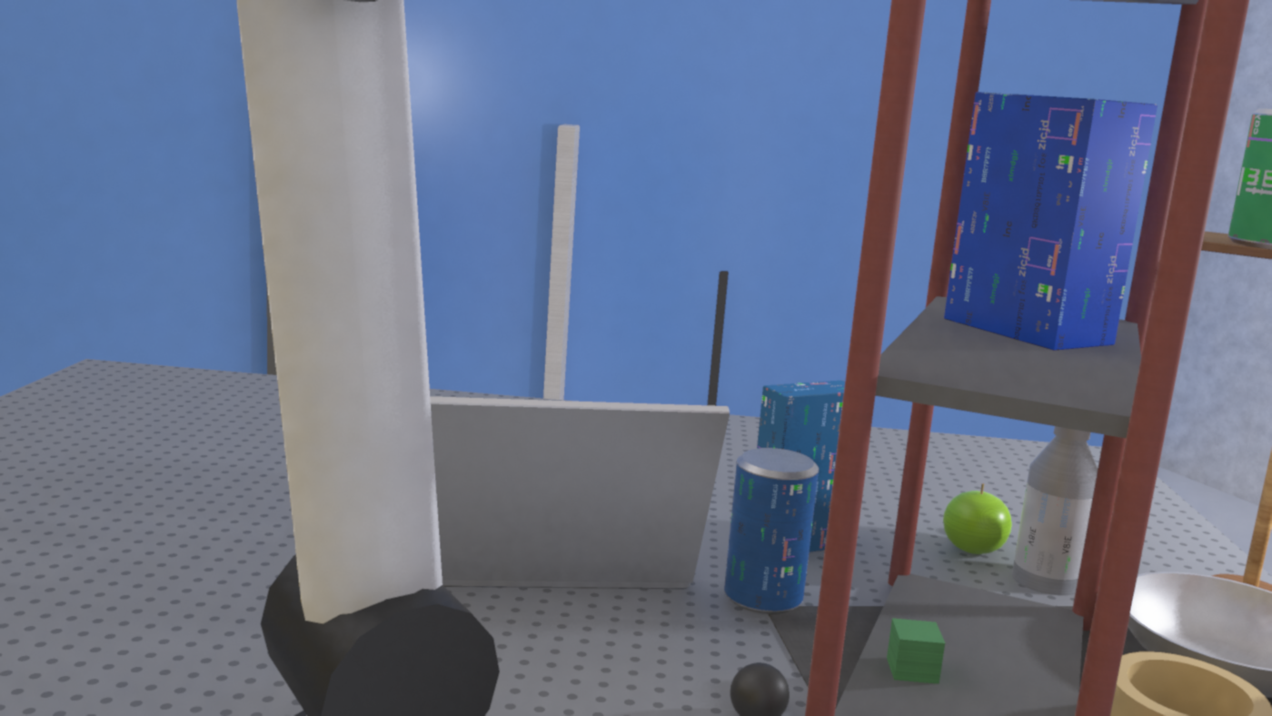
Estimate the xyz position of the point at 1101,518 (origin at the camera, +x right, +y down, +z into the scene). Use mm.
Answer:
(373, 128, 895)

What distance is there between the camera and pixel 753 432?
139.0 cm

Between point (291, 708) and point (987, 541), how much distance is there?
0.633 metres

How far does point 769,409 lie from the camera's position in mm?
1006

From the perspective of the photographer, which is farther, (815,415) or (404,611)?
(815,415)

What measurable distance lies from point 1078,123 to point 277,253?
0.495m

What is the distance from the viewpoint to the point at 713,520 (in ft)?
3.604

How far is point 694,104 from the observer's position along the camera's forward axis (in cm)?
311.8

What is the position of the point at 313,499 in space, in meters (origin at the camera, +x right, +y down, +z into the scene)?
(-0.161, 0.070, 0.558)

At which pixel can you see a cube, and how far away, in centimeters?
(915, 651), 78.8 centimeters

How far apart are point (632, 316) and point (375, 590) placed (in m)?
2.642

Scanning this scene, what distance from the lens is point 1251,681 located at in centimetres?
79.0

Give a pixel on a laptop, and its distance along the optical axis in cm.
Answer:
(572,492), 86.2 cm

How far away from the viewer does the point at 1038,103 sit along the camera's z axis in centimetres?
73.4

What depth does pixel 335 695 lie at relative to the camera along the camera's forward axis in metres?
0.553

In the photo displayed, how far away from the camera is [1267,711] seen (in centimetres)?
71.8

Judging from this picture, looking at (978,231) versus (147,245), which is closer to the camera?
(978,231)

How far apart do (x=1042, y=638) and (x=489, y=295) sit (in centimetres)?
226.8

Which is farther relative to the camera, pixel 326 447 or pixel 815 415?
pixel 815 415
